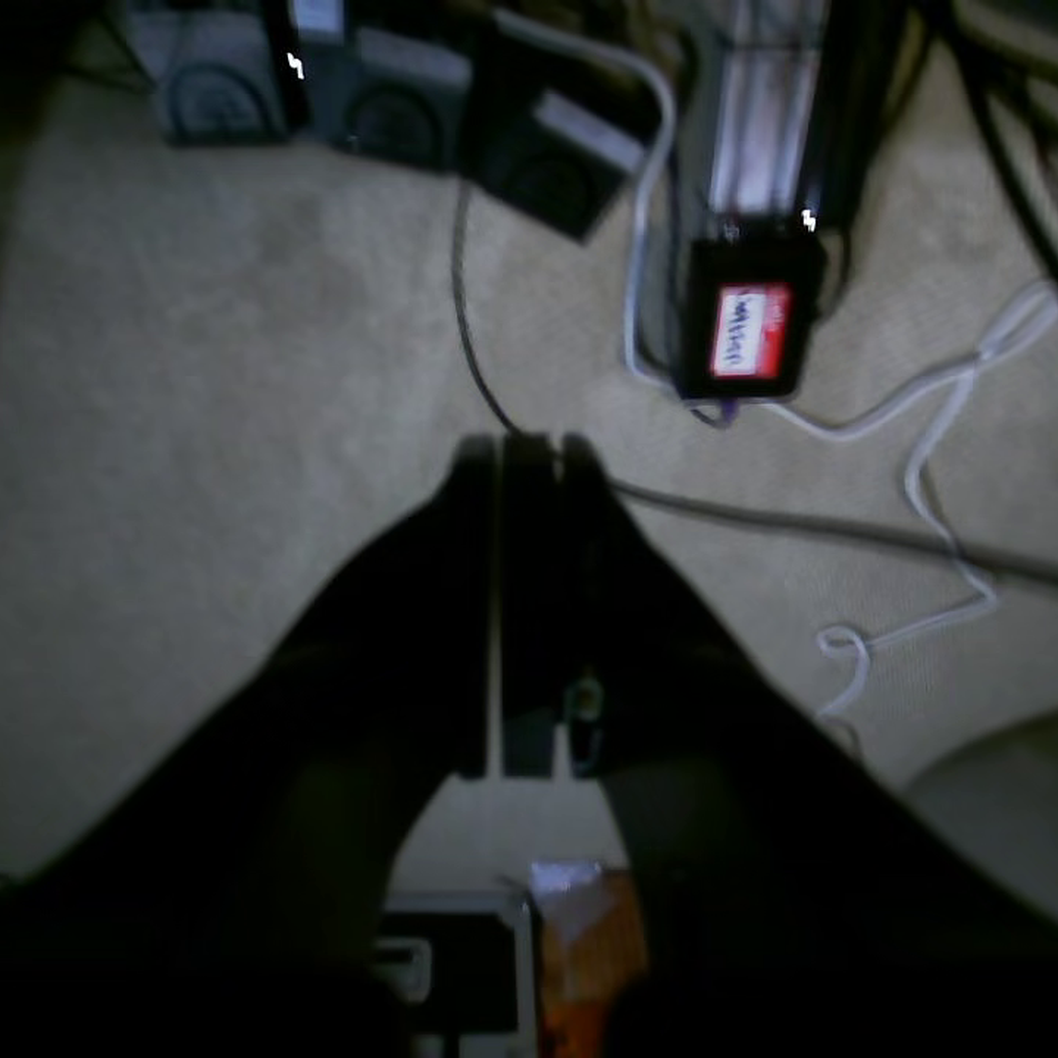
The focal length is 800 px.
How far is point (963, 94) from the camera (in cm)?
60.7
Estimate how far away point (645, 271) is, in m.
0.68
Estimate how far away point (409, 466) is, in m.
0.80
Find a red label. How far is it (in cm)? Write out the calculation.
Position in the image: (750, 328)
Edge pixels: (743, 380), (756, 284)
Span in the image = sqrt((756 - 743)**2 + (380 - 284)**2) = 97 px
Physical span ~ 7.7 cm
Distance = focal length * physical span / span in the image = 800 * 7.7 / 97 = 63.5 cm
